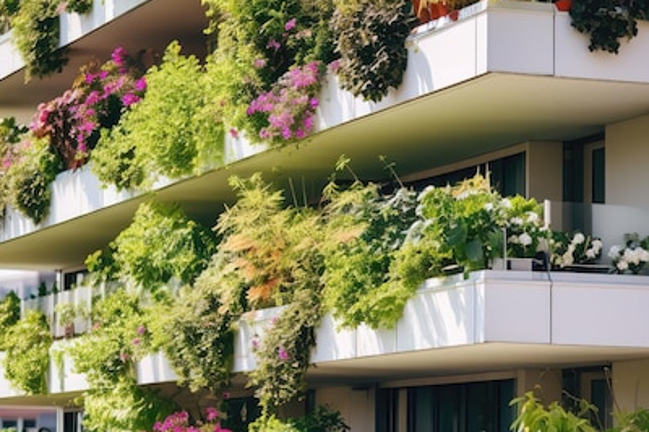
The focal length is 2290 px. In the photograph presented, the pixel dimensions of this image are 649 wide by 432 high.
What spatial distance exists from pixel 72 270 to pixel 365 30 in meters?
22.1

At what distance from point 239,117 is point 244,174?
308 centimetres

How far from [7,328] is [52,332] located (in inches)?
99.1

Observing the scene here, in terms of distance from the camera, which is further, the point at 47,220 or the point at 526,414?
the point at 47,220

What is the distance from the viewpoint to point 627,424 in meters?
25.2

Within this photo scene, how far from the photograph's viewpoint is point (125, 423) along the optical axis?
36124mm

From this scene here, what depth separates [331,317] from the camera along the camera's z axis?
1139 inches

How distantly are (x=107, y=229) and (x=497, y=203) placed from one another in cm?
1728

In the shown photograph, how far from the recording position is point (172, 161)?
111ft

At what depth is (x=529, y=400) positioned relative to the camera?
25.2 m

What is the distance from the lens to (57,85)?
4425cm

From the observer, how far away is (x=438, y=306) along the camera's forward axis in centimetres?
2595

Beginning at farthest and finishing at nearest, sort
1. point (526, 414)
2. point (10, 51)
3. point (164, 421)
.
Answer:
point (10, 51) > point (164, 421) > point (526, 414)

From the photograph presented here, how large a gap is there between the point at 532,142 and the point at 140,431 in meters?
9.67

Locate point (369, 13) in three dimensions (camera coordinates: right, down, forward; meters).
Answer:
(0.53, -2.41, 27.30)

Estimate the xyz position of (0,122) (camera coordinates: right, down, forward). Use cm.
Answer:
(-651, -187, 4593)

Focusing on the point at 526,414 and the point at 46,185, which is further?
the point at 46,185

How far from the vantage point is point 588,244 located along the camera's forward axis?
25.4 m

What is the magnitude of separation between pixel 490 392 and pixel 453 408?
135 centimetres

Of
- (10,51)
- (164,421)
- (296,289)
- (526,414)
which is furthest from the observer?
(10,51)

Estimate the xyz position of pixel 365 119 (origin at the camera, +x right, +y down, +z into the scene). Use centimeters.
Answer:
(52, -120, 2850)

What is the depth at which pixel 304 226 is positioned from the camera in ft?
96.2

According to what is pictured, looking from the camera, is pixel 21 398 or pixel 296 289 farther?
pixel 21 398
